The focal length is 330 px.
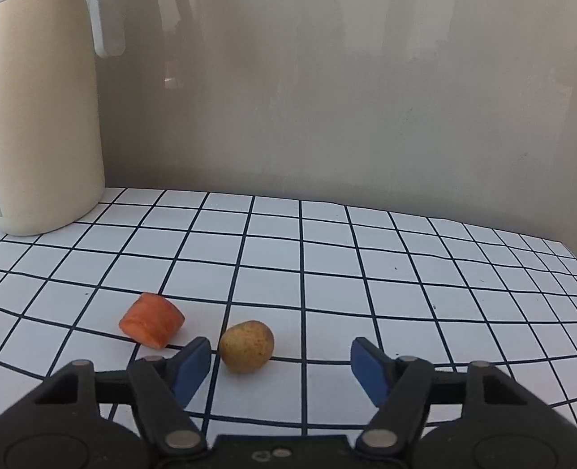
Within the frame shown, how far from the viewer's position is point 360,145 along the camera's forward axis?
341 mm

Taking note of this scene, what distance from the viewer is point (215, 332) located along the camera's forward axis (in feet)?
0.601

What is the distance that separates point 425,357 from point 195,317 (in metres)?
0.142

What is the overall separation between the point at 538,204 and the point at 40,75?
1.853ft

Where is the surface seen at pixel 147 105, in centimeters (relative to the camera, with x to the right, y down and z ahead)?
(-15.0, -14.2, 31.8)

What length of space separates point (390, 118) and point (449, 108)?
0.227 ft

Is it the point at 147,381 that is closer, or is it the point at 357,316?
the point at 147,381

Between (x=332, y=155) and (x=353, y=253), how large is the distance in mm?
127

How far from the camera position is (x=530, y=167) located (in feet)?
1.105

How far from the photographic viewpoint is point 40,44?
6.85 inches

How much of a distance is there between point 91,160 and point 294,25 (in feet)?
0.756

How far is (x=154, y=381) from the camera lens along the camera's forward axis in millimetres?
74

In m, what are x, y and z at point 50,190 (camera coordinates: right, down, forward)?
(-0.203, -0.043, 0.232)

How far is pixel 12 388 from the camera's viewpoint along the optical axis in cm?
12.0

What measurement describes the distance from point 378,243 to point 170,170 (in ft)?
0.775

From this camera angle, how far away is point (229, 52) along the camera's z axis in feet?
0.966

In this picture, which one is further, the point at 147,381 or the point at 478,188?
the point at 478,188

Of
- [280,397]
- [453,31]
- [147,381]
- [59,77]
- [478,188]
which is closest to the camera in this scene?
[147,381]

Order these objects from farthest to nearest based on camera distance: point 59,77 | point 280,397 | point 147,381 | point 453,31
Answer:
point 453,31 → point 59,77 → point 280,397 → point 147,381

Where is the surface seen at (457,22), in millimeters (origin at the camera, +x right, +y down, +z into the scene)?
(175, -226, 264)

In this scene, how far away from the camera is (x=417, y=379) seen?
7.7 centimetres

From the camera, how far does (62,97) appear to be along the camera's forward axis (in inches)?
8.25
